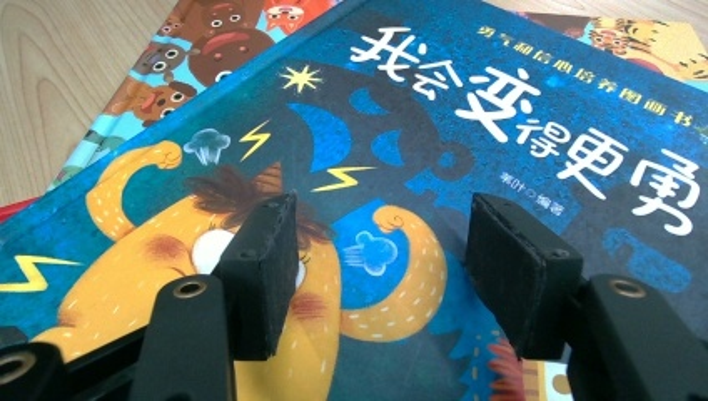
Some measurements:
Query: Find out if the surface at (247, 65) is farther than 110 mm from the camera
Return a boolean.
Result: true
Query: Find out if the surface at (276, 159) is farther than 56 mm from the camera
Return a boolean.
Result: true
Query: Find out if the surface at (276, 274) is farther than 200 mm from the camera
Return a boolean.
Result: false
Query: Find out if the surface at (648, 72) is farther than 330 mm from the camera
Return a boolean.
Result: false
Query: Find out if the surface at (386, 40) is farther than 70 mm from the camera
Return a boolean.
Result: true
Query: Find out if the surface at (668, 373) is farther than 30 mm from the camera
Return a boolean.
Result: true
